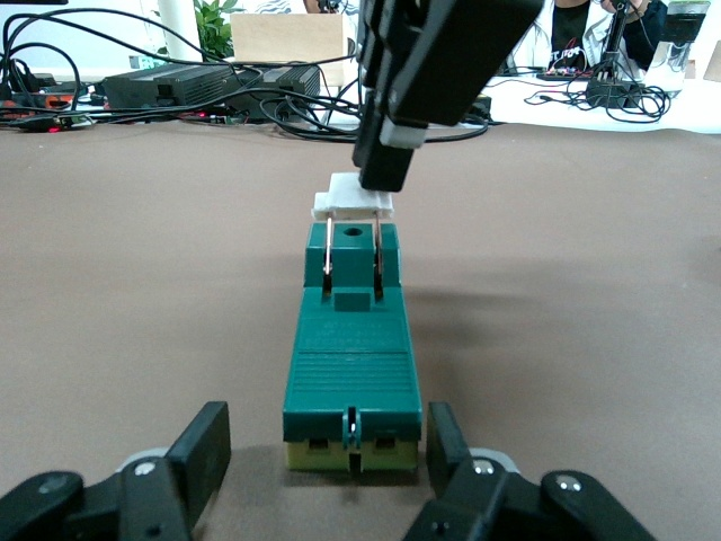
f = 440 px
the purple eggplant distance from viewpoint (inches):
Not in frame.
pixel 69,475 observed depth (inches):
4.2
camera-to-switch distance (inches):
5.7
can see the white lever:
Yes.
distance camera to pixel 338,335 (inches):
6.4
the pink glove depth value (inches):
No pink glove visible.
